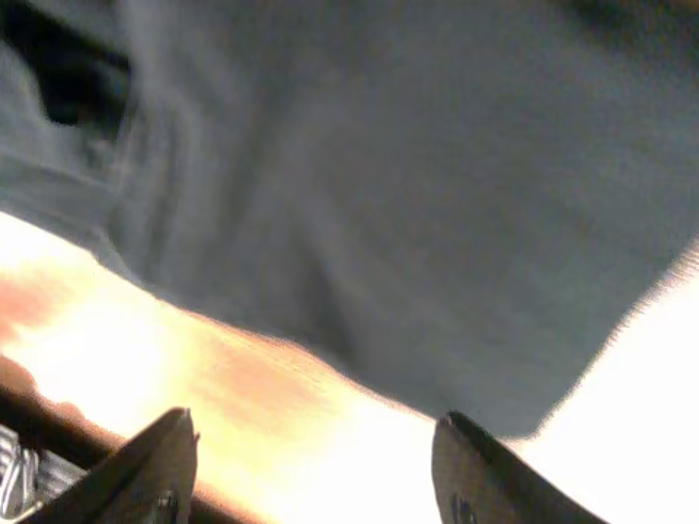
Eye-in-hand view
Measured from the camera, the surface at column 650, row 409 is 19.8 centimetres away.
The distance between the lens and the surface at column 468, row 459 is 7.7 centimetres.
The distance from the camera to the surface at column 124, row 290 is 24.2 centimetres.
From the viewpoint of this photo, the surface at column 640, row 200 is 15.4 centimetres away.
